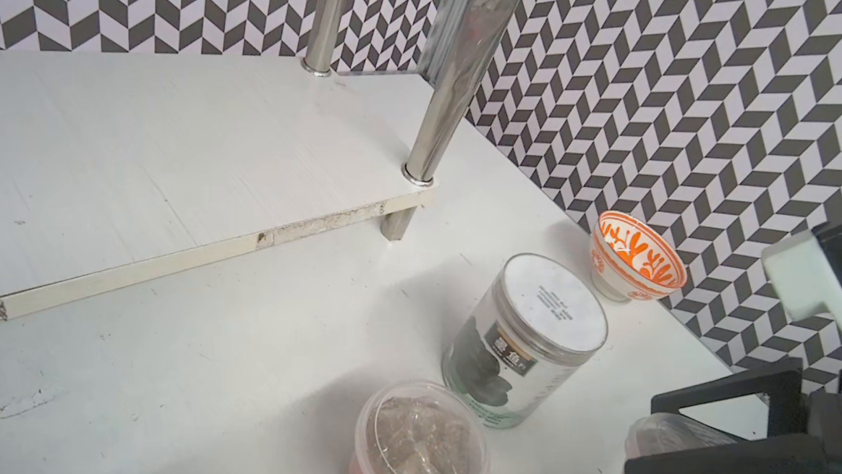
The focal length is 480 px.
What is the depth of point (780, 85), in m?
0.532
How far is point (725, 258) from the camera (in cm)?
60.9
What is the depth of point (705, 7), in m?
0.555
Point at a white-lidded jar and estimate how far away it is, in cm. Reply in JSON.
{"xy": [535, 328], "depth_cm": 31.2}
